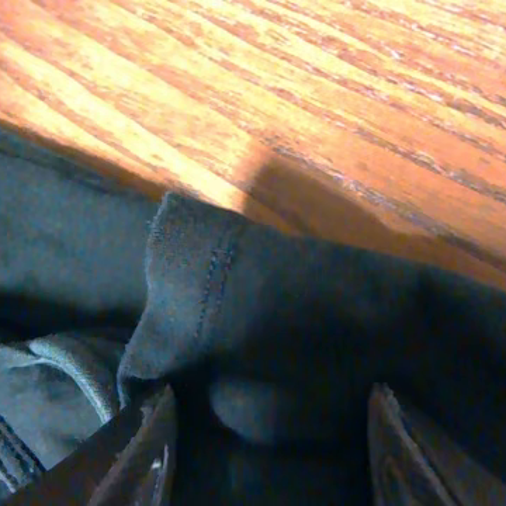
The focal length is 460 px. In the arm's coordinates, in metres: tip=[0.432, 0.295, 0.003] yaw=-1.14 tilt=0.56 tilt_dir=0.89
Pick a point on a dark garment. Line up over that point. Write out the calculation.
Dark garment: at (41, 294)
Spot straight below the gripper: (272, 417)
Gap right in the picture ≈ -0.060 m
Gap up in the picture ≈ 0.024 m
Picture right, in the arm's axes = (cos(yaw), sin(yaw)) = (cos(-1.14), sin(-1.14)) = (0.418, -0.909)
Picture up, in the arm's axes = (-sin(yaw), cos(yaw)) = (0.909, 0.418)
Move = gap right · picture right + gap up · picture up = -0.060 · (0.418, -0.909) + 0.024 · (0.909, 0.418) = (-0.003, 0.065) m
Target = tip + move = (0.432, 0.295) + (-0.003, 0.065) = (0.429, 0.360) m
Distance to move = √((-0.003)² + 0.065²) = 0.065 m
Lined up already (within 0.02 m)? 0.065 ≥ 0.02, so no
